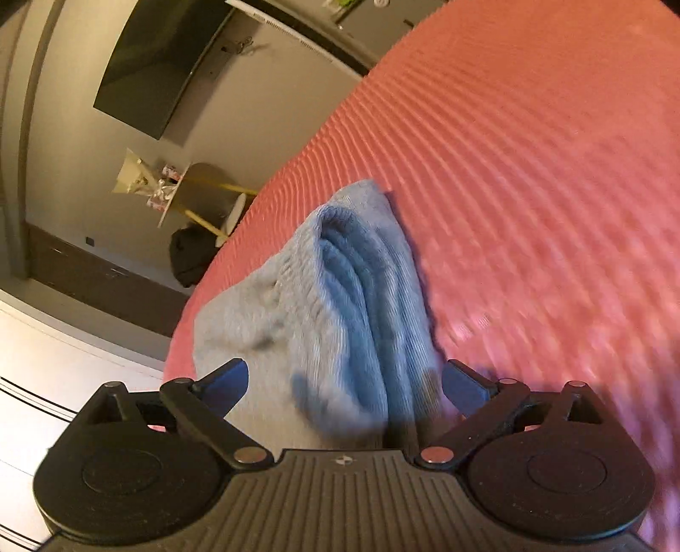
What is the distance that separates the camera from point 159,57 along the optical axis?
1151 millimetres

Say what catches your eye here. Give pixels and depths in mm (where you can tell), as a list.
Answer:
- dark bag [191, 255]: 2039 mm
- bedspread [531, 170]: 169 mm
- pants [340, 306]
- small round table [172, 201]: 1663 mm
- wall TV [162, 64]: 1186 mm

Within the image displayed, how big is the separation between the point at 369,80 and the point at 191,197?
6.495 feet

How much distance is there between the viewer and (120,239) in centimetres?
214.9

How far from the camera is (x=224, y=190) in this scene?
6.553ft

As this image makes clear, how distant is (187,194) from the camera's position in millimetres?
1960

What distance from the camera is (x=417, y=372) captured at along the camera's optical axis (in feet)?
0.501

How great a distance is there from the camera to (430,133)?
25.9cm

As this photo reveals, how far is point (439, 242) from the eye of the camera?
210mm

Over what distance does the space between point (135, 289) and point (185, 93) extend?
1.966m

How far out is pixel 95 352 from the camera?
1.806 metres

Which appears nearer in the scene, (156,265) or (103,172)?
(103,172)

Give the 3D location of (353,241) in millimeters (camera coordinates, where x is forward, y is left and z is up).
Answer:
(193, -1, 29)

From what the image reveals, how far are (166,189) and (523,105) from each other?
6.289ft

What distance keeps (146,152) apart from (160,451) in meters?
2.287

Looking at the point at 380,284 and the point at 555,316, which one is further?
the point at 380,284

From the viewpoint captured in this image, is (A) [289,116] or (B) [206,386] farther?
(A) [289,116]

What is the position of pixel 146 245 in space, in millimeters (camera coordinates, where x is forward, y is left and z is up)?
(2271, 1745, 365)
